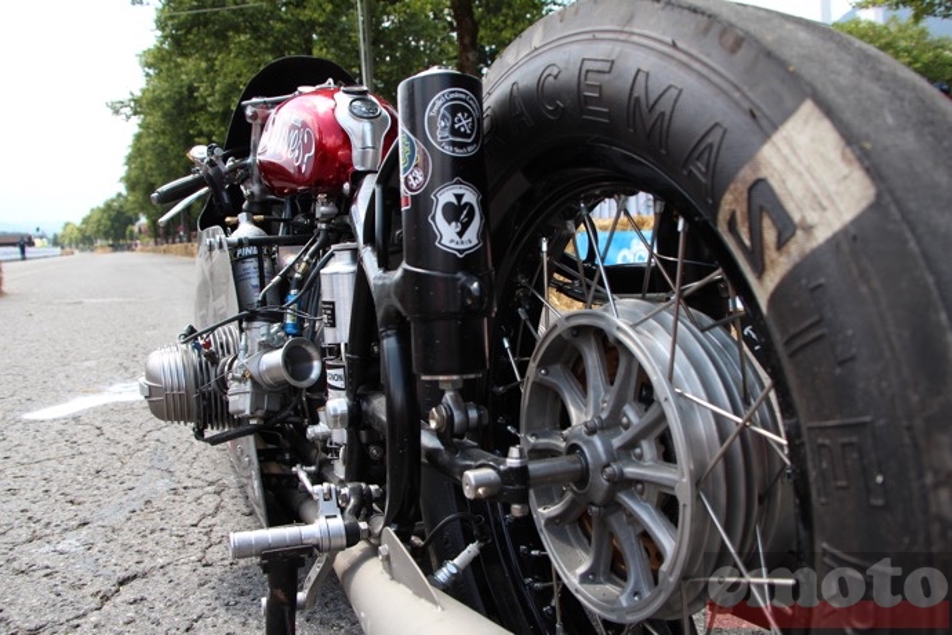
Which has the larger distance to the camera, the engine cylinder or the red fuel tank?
the engine cylinder
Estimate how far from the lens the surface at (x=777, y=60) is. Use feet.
3.6 ft
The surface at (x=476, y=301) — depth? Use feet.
4.7 ft
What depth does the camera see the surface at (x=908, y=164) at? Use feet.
3.4 ft
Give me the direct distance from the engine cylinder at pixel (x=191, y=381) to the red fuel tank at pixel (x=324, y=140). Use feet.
2.0 ft
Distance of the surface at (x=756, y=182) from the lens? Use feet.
3.6 ft
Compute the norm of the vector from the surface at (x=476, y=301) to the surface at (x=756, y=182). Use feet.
1.4 ft
